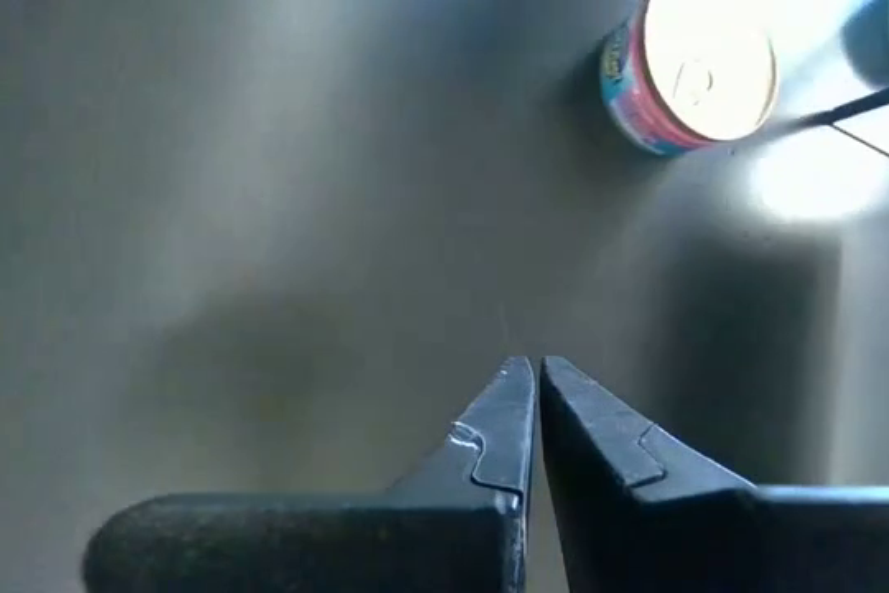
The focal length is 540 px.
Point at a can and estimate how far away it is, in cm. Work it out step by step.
Position in the image: (688, 66)
Edge pixels: (601, 78), (777, 78)
Size in the image = 777 - 601 = 176 px
Physical size ≈ 9.1 cm
Distance = focal length × physical size / size in the image = 540 × 9.1 / 176 = 27.9 cm
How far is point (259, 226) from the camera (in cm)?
21.4
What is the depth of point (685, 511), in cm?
4.9
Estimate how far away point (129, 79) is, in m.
0.198
